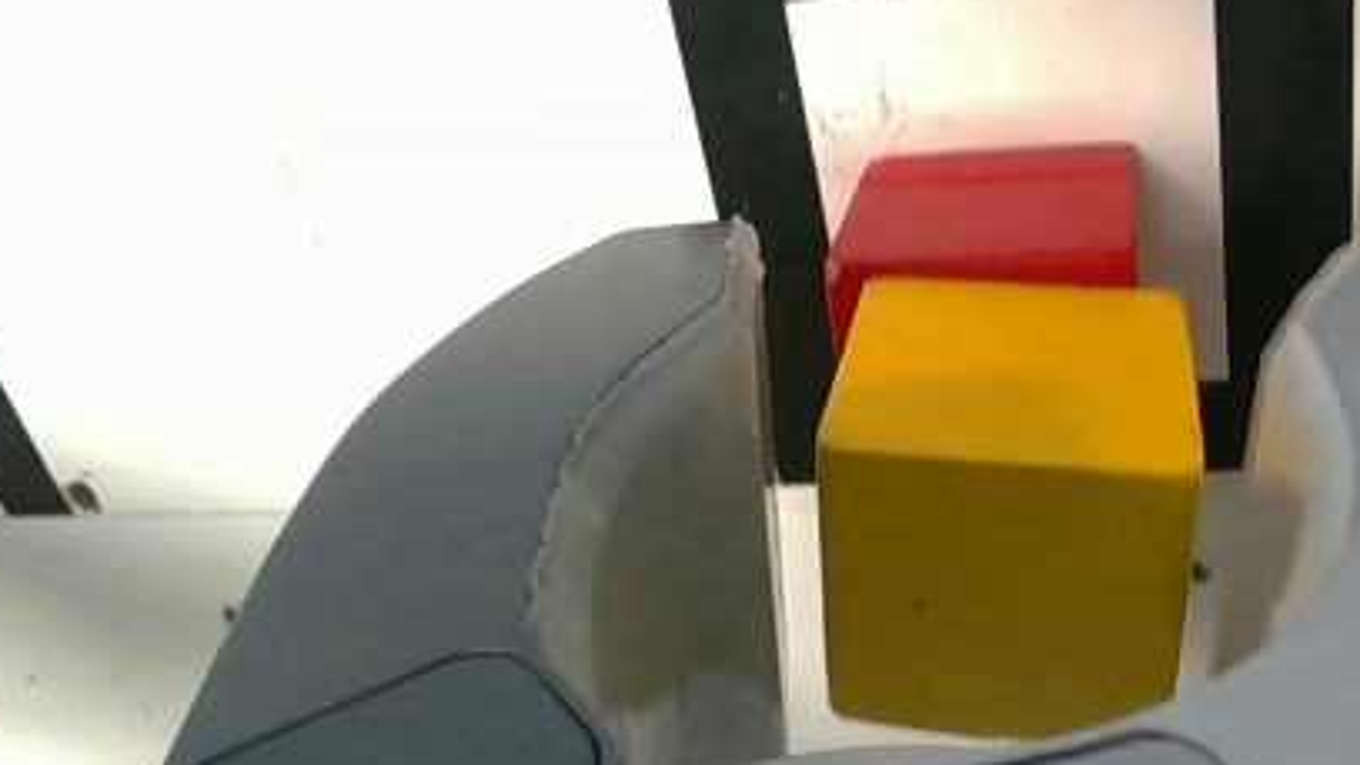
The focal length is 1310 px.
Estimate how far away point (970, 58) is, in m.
0.194
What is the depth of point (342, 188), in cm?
23.3
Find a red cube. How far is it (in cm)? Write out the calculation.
Pixel: (987, 212)
Edge pixels: (831, 260), (1134, 194)
Span in the image = √((1134 - 831)² + (260 - 194)²) = 310 px
Physical span ≈ 4.3 cm
Depth = focal length × physical span / span in the image = 1310 × 4.3 / 310 = 18.2 cm
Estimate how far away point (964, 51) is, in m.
0.194
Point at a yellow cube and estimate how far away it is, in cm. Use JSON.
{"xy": [1037, 405], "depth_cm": 13.9}
